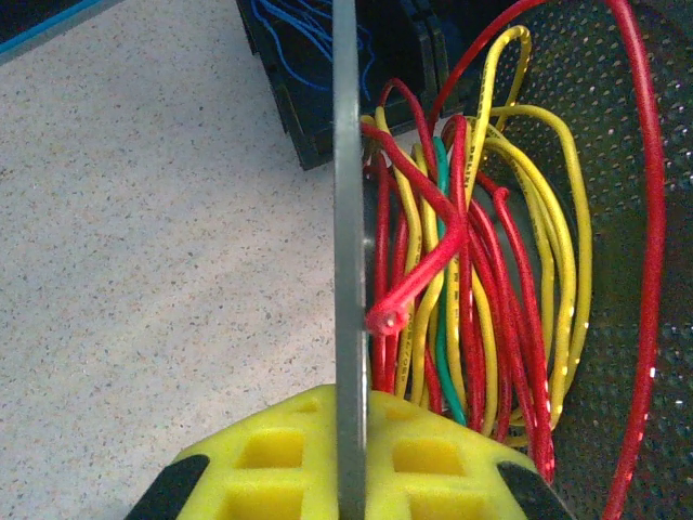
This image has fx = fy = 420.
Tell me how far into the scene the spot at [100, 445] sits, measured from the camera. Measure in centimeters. 31.1 centimeters
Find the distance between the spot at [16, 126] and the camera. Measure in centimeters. 38.0 centimeters
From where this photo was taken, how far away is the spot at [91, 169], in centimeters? 36.8 centimeters
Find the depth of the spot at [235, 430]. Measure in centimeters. 7.1 centimeters
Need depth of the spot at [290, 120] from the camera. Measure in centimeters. 31.0 centimeters
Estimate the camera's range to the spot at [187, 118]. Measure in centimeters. 37.9 centimeters
